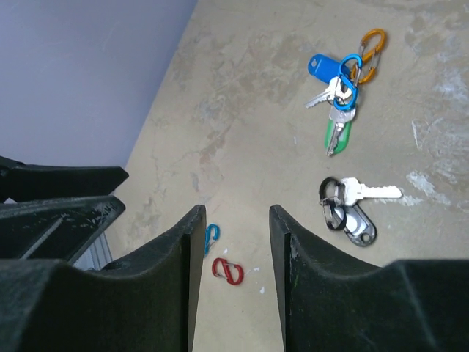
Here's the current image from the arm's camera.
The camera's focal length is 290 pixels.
If the small blue S-shaped clip located at [347, 106] is nudged a bit to the right in the camera view, does the horizontal gap between it and the red clip located at [225, 263] shrink? -> No
To put a marker next to the red clip located at [225, 263] on the side farthest from the small blue S-shaped clip located at [347, 106], should it go on the left or right of the red clip located at [225, 263] in the photo? -> Left
If you crop this photo a little at a time from the top edge, which of the red clip located at [225, 263] or the small blue S-shaped clip located at [347, 106] gets cut off first? -> The small blue S-shaped clip
